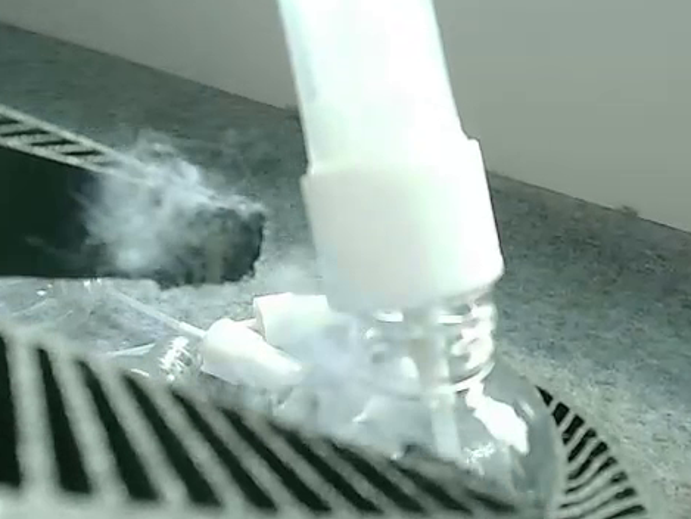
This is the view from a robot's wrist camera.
what is distance of the surface at column 0, row 229 to the camera
Report lengths in cm. -> 10.5 cm
Estimate the camera's range to the surface at column 537, row 255. Report lengths in cm. -> 37.3 cm
The surface at column 534, row 18 is how far from the camera, in cm? -> 39.6 cm
camera to the surface at column 407, row 136 distance pls
Report lengths in cm. -> 7.8 cm
If I drew a straight line from the surface at column 537, row 255 to the surface at column 46, row 99, how long would it be, in cm? -> 34.4 cm
Quick one: depth of the surface at column 224, row 342, in cm? -> 26.2 cm
In terms of depth, which comes first from the camera: the surface at column 591, row 28 or the surface at column 46, row 99? -> the surface at column 591, row 28
